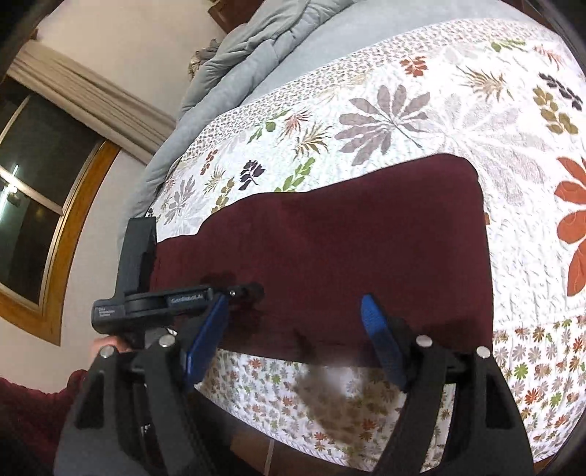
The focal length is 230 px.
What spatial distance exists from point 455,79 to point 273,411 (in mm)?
512

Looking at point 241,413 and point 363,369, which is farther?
point 241,413

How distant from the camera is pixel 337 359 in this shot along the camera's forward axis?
182 mm

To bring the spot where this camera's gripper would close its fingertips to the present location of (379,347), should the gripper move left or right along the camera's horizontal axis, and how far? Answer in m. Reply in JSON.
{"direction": "right", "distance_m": 0.037}

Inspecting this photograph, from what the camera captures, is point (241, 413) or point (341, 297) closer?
point (341, 297)

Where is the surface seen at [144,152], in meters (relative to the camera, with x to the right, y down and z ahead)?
(-1.001, -0.582, 1.161)

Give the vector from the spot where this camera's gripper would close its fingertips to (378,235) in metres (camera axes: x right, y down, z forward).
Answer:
(0.071, -0.040, 0.057)

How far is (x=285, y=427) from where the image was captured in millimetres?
192

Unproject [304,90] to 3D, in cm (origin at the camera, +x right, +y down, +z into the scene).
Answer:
(2.5, -39.0, 49.1)

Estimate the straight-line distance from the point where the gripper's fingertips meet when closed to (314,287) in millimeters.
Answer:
81

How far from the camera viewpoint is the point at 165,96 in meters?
1.23

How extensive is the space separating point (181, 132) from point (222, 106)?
18.5 cm

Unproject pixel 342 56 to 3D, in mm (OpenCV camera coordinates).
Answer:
(131, -506, 452)

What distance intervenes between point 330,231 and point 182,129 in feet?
2.65

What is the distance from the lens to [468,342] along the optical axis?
0.355 feet

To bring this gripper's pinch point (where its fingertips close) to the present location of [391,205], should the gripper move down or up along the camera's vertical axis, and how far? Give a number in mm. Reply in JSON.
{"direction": "up", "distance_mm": 67}

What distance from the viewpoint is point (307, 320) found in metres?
0.20

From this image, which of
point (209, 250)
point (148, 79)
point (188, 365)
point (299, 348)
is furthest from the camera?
point (148, 79)

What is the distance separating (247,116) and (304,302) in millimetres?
633

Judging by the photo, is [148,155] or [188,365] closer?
[188,365]

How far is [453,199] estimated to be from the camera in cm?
15.1

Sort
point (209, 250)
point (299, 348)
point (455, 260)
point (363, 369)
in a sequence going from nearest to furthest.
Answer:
point (455, 260)
point (363, 369)
point (299, 348)
point (209, 250)

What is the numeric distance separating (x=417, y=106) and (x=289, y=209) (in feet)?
0.75

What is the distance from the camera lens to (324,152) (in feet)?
1.06

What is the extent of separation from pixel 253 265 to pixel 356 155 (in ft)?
0.64

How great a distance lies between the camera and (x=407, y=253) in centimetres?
16.5

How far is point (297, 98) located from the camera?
489mm
